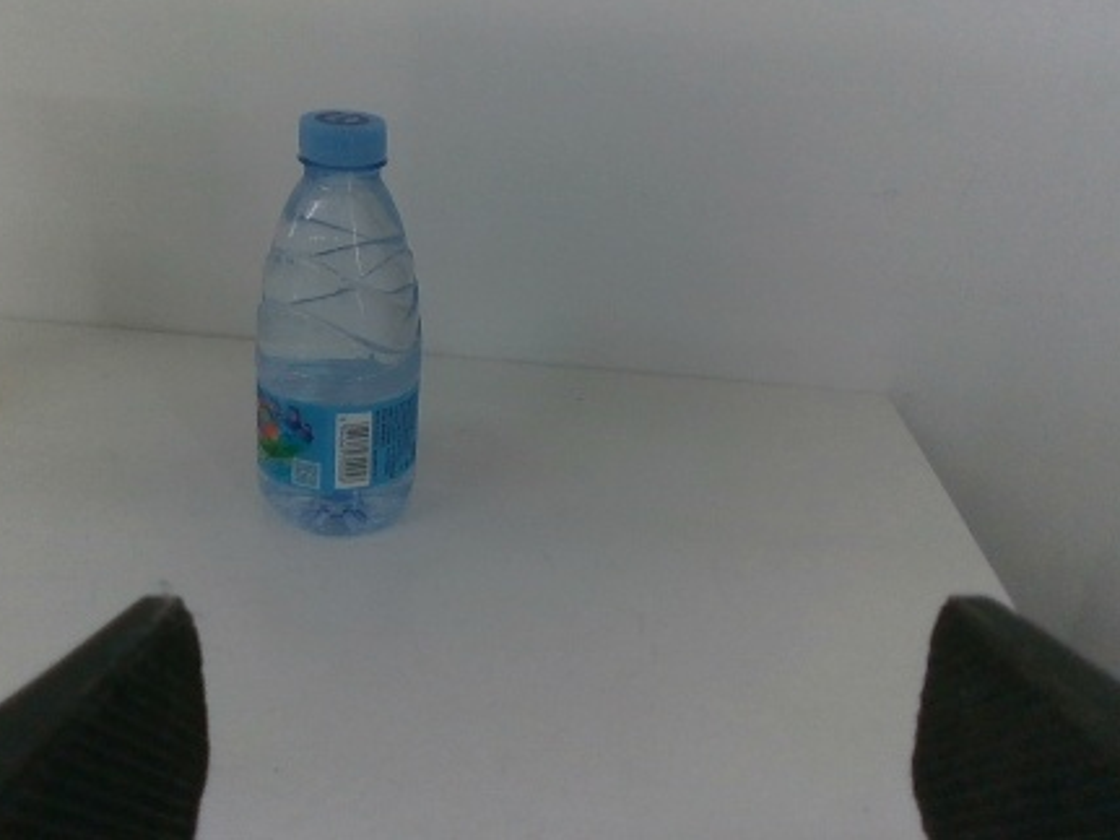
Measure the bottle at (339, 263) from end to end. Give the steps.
Actual span: about 16.8 cm
Endpoints: (339, 113), (339, 534)
Apparent span = 534 - 113 = 421 px
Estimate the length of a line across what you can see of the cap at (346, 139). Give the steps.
Actual span: about 3.1 cm
Endpoints: (300, 139), (385, 139)
Apparent span = 385 - 300 = 85 px
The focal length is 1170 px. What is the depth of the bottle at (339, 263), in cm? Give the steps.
Depth = focal length * actual span / apparent span = 1170 * 16.8 / 421 = 46.7 cm
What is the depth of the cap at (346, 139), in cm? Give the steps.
Depth = focal length * actual span / apparent span = 1170 * 3.1 / 85 = 42.7 cm
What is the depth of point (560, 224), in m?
0.628
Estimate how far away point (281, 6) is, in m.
0.582
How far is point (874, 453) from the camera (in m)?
0.601
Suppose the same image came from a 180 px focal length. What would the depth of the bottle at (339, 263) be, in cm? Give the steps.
Depth = focal length * actual span / apparent span = 180 * 16.8 / 421 = 7.2 cm
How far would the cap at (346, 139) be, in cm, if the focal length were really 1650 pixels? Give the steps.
Depth = focal length * actual span / apparent span = 1650 * 3.1 / 85 = 60.2 cm
